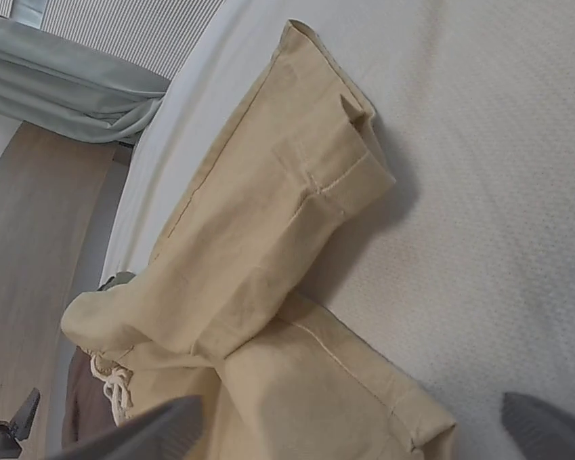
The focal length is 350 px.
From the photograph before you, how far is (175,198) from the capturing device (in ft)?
1.47

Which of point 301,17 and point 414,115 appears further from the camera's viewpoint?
point 301,17

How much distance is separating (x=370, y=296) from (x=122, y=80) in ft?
4.40

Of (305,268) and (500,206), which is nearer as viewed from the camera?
(500,206)

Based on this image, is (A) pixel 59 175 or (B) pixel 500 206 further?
(A) pixel 59 175

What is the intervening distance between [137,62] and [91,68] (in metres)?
0.17

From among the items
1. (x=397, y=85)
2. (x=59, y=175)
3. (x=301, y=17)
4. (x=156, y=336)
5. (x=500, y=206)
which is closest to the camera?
(x=500, y=206)

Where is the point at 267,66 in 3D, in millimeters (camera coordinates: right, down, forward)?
(-20, -140, 289)

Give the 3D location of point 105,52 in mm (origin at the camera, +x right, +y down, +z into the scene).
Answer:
(-673, -621, 1137)

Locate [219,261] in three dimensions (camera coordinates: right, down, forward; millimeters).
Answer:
(-28, 13, 144)

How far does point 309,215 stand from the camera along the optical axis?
0.385 feet

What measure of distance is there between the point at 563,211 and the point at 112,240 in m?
1.16

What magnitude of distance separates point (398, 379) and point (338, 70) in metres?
0.17

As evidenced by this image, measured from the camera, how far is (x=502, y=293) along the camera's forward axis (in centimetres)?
8.3

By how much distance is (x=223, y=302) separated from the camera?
5.47 inches

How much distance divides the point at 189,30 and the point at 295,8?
3.366 ft

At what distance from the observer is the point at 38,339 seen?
2.907 feet

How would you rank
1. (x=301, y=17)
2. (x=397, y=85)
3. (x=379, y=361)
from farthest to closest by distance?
(x=301, y=17) → (x=397, y=85) → (x=379, y=361)

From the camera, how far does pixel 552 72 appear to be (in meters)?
0.08

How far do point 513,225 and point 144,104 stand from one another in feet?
4.53

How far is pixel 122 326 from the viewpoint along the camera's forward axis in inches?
7.07

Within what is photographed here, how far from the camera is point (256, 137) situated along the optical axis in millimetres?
271

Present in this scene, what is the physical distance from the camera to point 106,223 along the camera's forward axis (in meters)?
1.18
